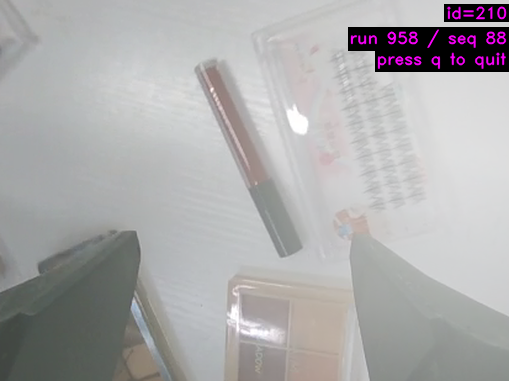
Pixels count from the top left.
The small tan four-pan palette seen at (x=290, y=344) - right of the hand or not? Yes
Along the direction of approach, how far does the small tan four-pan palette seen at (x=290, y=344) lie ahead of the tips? About 1.6 cm
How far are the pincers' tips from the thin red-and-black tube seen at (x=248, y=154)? About 9.5 cm
